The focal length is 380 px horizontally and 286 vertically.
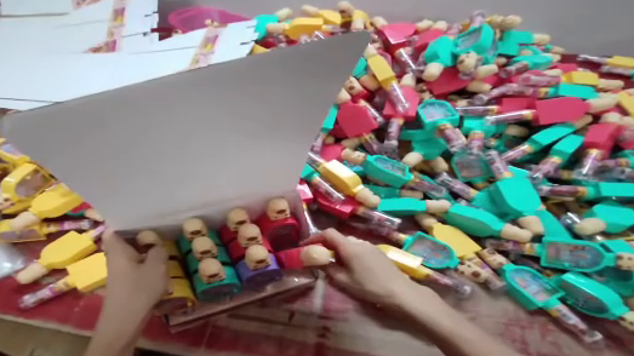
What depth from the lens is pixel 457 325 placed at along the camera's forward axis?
0.379 m

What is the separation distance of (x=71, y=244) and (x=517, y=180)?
0.710 metres

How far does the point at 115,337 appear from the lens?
11.37 inches

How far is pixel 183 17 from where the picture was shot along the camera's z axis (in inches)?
40.57

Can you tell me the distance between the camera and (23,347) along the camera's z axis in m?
0.632

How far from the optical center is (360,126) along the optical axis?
2.181 feet

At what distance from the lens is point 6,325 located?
624 millimetres

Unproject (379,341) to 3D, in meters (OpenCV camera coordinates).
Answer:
(0.076, 0.280, 0.511)

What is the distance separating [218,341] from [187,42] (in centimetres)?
68.2

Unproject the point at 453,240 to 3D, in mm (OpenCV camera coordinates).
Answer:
(203, 127, 630)

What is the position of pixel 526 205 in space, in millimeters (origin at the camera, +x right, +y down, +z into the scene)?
(309, 54, 641)

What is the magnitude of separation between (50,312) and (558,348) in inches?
26.74

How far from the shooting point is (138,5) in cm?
79.6

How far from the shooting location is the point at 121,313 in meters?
0.299

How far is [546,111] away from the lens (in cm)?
68.8
